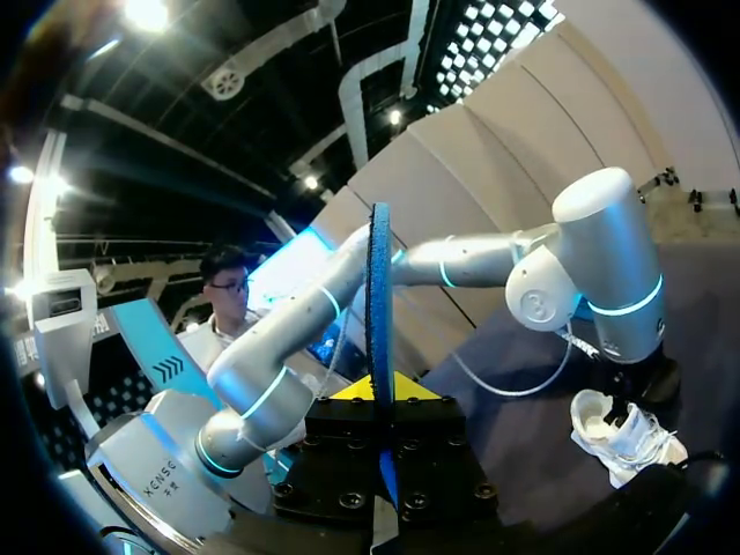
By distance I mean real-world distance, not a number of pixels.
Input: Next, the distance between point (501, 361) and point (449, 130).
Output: Approx. 188.8 cm.
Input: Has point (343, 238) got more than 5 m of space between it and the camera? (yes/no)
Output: No.
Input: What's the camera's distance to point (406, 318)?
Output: Approx. 211.7 cm.
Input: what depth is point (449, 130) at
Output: Approx. 173.3 cm.
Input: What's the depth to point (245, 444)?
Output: Approx. 28.9 cm.
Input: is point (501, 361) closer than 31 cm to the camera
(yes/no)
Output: No.
